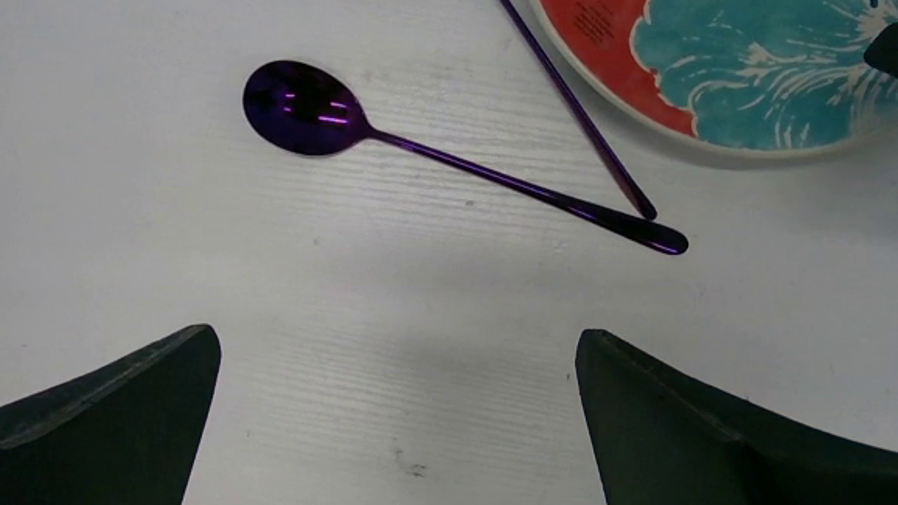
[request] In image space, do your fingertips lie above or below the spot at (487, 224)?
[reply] In the photo, the fingertips are below the spot at (487, 224).
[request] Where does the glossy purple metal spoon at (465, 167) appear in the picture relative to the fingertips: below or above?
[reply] In the picture, the glossy purple metal spoon at (465, 167) is above the fingertips.
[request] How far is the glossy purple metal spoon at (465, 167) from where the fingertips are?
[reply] 14.6 centimeters from the fingertips.
